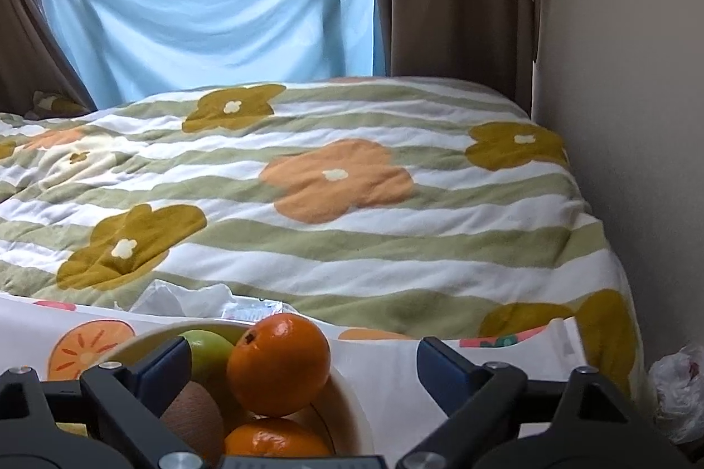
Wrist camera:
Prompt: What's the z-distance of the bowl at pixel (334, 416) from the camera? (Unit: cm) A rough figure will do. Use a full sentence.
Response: Relative to the camera, the bowl at pixel (334, 416) sits at a depth of 21 centimetres.

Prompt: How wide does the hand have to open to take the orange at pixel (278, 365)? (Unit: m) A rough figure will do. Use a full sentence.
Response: Edge to edge, the orange at pixel (278, 365) spans 0.06 metres.

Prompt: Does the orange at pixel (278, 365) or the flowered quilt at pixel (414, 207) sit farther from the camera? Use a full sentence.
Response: Out of the orange at pixel (278, 365) and the flowered quilt at pixel (414, 207), the one further from the camera is the flowered quilt.

